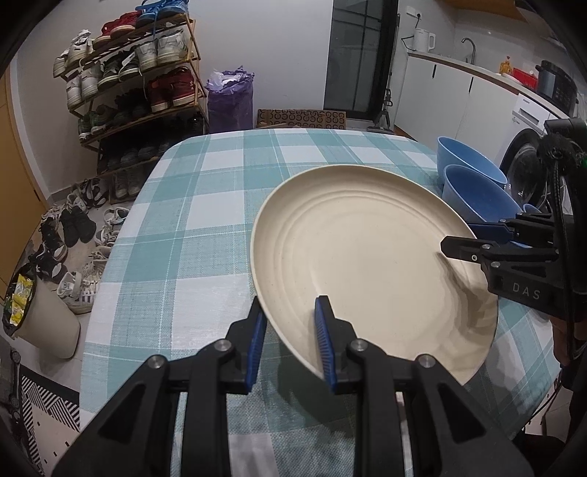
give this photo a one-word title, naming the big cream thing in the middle bowl
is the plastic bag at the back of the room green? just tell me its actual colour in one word purple
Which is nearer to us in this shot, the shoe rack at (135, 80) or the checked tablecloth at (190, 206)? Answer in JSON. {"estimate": "checked tablecloth"}
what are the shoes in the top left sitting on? they're on the shelves of a rack against the wall.
